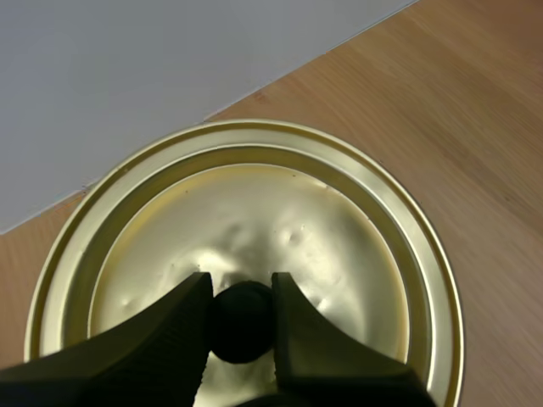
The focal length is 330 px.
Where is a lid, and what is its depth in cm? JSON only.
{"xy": [238, 199], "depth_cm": 16.0}
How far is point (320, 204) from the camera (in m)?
0.16
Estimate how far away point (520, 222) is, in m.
0.29
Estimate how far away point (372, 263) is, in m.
0.15
